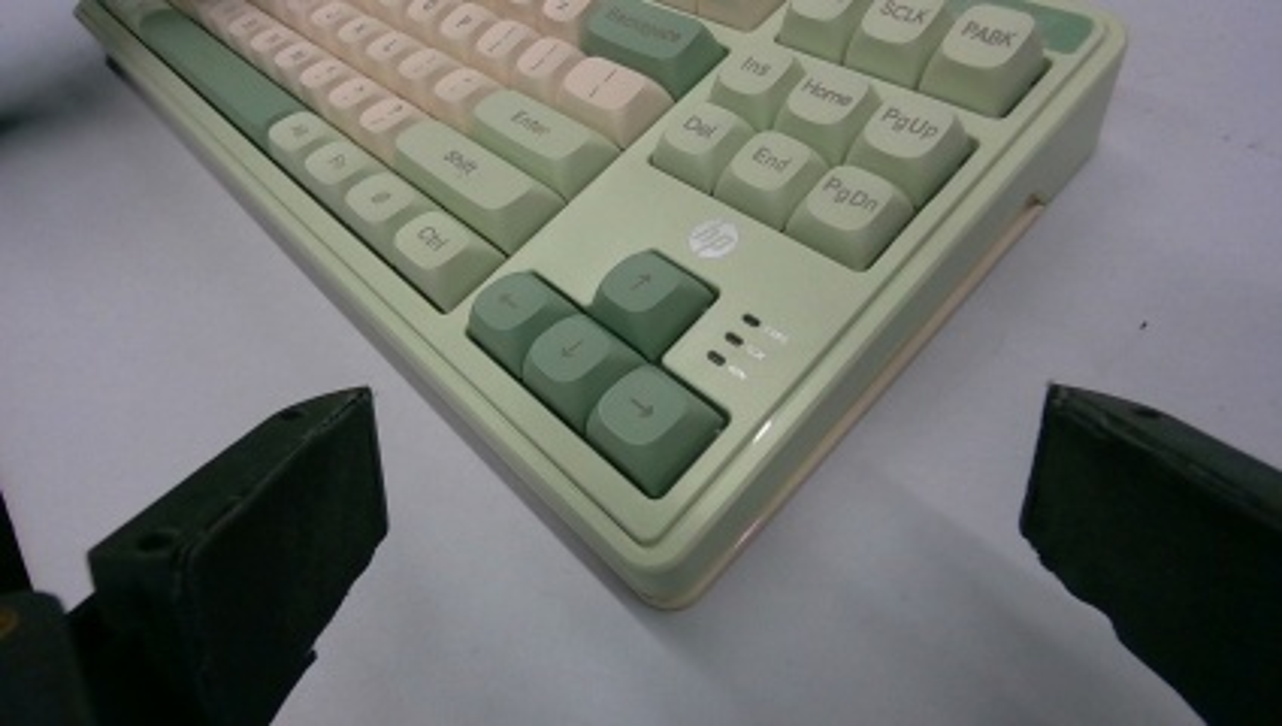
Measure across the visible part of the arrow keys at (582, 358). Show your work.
Real size ~ 1.7 cm
Edge pixels: (544, 402), (605, 334)
Size in the image = sqrt((605 - 544)**2 + (402 - 334)**2) = 91 px
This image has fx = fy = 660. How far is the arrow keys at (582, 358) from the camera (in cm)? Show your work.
Depth = focal length * real size / size in the image = 660 * 1.7 / 91 = 12.3 cm
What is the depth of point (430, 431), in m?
0.151
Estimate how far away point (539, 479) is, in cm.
11.8
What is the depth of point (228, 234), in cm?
20.8
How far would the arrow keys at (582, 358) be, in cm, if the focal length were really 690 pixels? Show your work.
Depth = focal length * real size / size in the image = 690 * 1.7 / 91 = 12.9 cm
